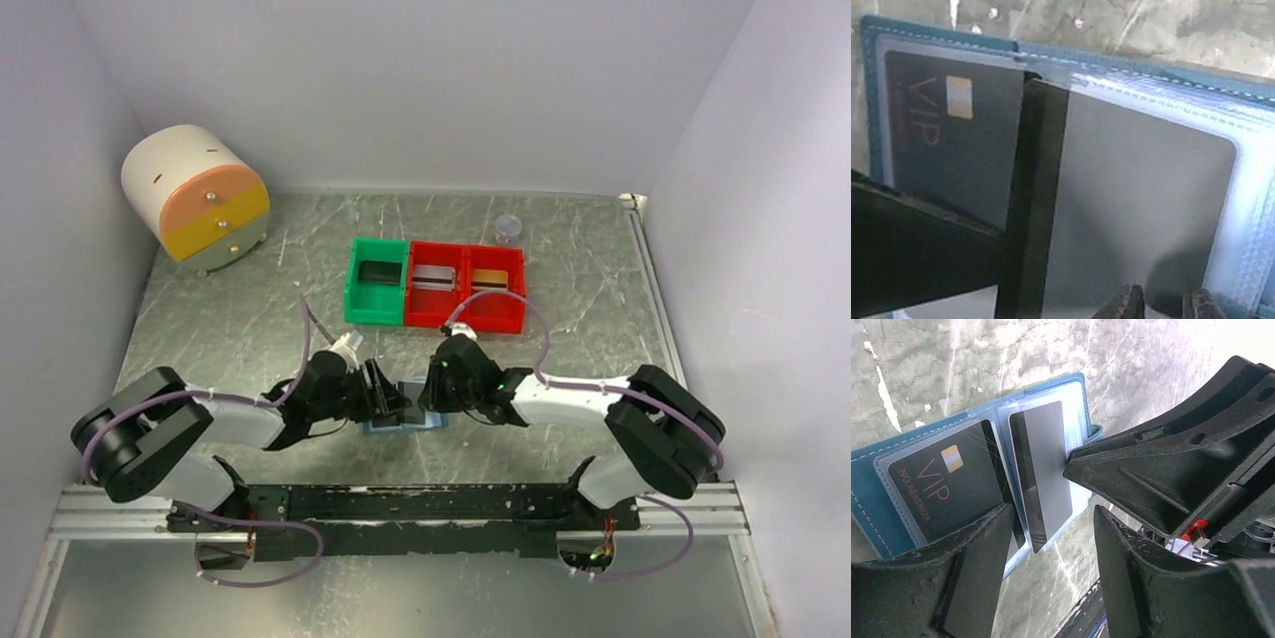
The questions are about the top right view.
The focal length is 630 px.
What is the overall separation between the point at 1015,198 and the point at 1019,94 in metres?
0.027

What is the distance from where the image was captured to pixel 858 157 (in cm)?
23.2

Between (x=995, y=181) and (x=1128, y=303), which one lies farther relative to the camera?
(x=995, y=181)

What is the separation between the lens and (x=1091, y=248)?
160mm

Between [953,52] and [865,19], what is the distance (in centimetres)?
4.0

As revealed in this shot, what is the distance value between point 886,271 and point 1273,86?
0.394 ft

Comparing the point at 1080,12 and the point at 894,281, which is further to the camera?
the point at 894,281

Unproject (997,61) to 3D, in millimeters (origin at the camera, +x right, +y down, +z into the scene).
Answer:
(-17, -25, 175)

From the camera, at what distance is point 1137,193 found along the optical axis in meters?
0.150

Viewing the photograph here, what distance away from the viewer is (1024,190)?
172 mm

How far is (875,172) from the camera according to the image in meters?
0.207

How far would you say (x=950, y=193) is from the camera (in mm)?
189

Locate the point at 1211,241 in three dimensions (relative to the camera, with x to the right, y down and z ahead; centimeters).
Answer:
(3.4, 1.9, 14.0)

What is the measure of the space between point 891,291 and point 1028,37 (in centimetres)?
8.3

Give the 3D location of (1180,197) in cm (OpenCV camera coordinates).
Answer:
(2.7, 0.9, 14.3)

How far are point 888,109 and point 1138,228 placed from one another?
0.090 m

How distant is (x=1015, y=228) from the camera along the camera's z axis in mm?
176

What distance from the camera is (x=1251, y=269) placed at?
0.135 metres

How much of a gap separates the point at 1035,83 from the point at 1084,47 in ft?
0.051

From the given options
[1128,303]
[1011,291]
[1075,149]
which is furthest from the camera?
[1011,291]

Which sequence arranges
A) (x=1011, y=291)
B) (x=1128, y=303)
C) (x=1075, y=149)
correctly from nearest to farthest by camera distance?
(x=1128, y=303) → (x=1075, y=149) → (x=1011, y=291)

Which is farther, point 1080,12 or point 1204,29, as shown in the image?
point 1080,12

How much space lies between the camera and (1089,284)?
16.3 cm
